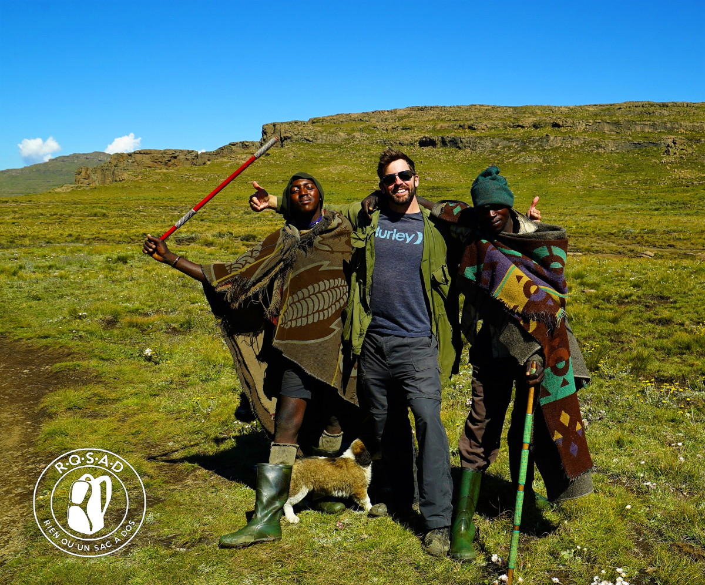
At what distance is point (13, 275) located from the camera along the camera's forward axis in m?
17.0

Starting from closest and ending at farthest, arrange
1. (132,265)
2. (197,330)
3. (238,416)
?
(238,416), (197,330), (132,265)

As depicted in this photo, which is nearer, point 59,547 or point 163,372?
point 59,547

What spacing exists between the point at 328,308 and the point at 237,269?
86 centimetres

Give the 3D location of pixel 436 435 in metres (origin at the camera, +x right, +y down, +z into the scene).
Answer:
(0.64, 1.08, 3.80)

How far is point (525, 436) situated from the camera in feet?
11.8

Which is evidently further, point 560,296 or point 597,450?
point 597,450

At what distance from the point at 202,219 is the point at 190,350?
40.7 meters

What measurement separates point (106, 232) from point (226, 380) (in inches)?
1240

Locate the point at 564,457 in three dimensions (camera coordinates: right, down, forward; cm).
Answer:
(158, 123, 374)

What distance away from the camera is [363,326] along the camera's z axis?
12.9 feet

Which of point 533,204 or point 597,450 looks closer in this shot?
point 533,204

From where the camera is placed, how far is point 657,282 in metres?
15.5

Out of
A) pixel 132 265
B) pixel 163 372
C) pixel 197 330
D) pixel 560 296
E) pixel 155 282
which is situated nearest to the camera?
pixel 560 296

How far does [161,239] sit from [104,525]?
2.42m

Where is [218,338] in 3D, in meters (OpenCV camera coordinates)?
(-2.68, 0.91, 10.06)

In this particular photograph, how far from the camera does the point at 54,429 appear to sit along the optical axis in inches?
230

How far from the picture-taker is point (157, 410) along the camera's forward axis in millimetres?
6648

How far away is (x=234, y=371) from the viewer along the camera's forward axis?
8172 millimetres

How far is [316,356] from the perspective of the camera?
13.4 ft

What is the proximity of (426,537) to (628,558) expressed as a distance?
1.47 meters

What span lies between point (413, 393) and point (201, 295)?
36.9 ft

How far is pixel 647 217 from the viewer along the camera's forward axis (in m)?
48.8
